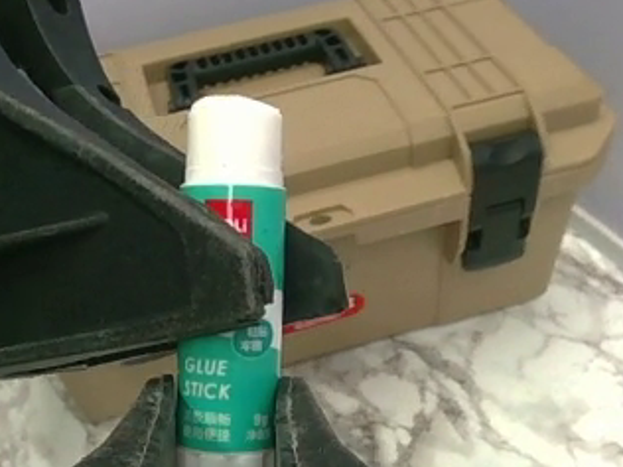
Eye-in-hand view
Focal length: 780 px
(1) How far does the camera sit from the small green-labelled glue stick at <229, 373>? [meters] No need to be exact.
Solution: About 0.14 meters.
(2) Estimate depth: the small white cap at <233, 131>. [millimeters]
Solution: I'd say 135 millimeters.
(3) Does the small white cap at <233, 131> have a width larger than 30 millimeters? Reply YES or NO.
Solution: NO
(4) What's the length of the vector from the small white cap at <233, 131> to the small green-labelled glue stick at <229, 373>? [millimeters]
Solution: Around 42 millimeters, point to point.
